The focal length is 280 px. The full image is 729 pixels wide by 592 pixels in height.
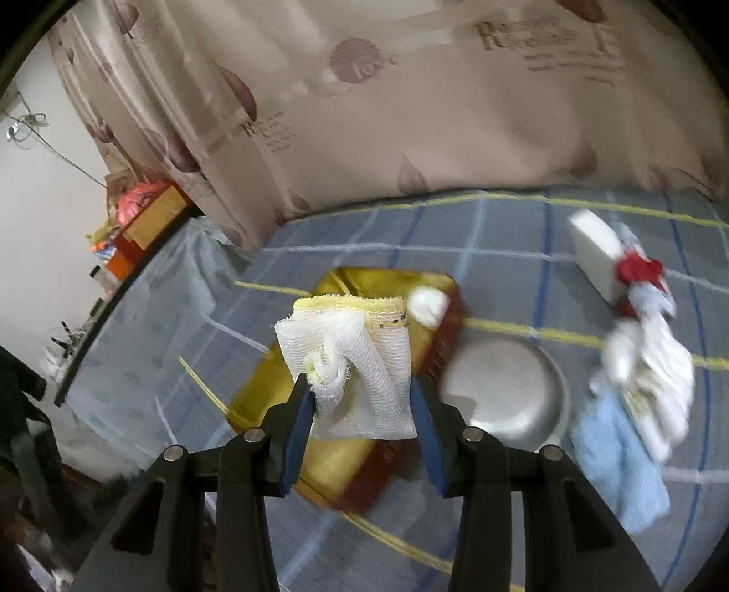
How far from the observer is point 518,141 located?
11.39 inches

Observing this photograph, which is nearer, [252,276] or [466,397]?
[466,397]

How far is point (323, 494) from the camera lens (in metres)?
0.17

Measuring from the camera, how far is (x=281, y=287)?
488mm

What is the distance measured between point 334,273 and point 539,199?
0.31m

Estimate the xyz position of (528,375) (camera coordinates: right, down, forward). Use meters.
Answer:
(0.116, 0.047, 0.171)

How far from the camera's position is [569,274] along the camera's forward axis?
24.7cm

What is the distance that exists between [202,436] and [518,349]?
1.335 ft

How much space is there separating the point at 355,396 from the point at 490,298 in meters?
0.22

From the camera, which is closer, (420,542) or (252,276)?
(420,542)

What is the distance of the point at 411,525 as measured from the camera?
16.7cm

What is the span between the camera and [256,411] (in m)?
0.30

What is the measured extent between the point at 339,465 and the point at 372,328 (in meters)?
0.18

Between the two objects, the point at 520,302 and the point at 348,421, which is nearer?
the point at 348,421

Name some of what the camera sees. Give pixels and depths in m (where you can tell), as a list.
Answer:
- tray (266,383): 0.307 m
- blue cloth (624,460)
- steel bowl (505,392): 0.172 m
- white box (597,251): 0.181 m

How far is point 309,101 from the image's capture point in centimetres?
35.5

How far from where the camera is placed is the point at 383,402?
112 millimetres

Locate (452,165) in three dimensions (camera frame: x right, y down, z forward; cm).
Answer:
(13.4, -21.9, 37.3)
